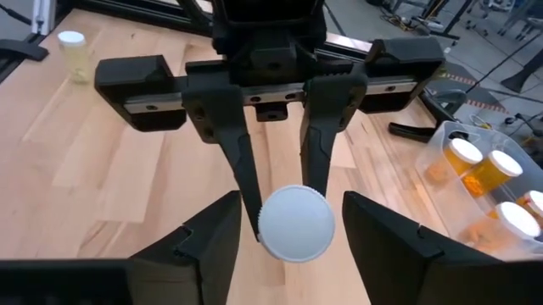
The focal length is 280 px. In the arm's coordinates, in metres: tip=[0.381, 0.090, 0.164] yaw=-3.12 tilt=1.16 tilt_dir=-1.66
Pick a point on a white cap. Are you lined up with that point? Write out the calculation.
White cap: pixel (295, 222)
Spot straight below the gripper: (297, 200)
Error right in the picture ≈ -0.003 m
Error up in the picture ≈ -0.013 m
Picture right, in the arm's axes = (cos(yaw), sin(yaw)) = (cos(-3.12), sin(-3.12)) = (-1.000, -0.022)
Picture up, in the arm's axes = (-sin(yaw), cos(yaw)) = (0.022, -1.000)
Move = error right · picture right + error up · picture up = -0.003 · (-1.000, -0.022) + (-0.013) · (0.022, -1.000) = (0.003, 0.013) m
Target = tip + move = (0.381, 0.090) + (0.003, 0.013) = (0.384, 0.103) m
Distance to move = √(0.003² + 0.013²) = 0.013 m
Lined up (within 0.02 m)? 0.013 < 0.02, so yes
